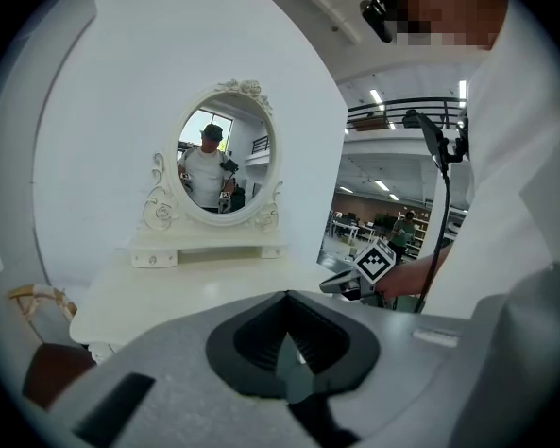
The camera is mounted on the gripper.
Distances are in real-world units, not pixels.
- Say how far the spot at pixel (232, 230) is from the spot at pixel (288, 112). Tell me briefly.
- My estimate is 74.3 cm.
- Which one's further back, the table @ (194, 295) or the spot at pixel (313, 253)? Tell me briefly.
- I think the spot at pixel (313, 253).
- Estimate the camera's range to the spot at pixel (209, 298). Tell me briefly.
- Somewhere near 37.7 cm.
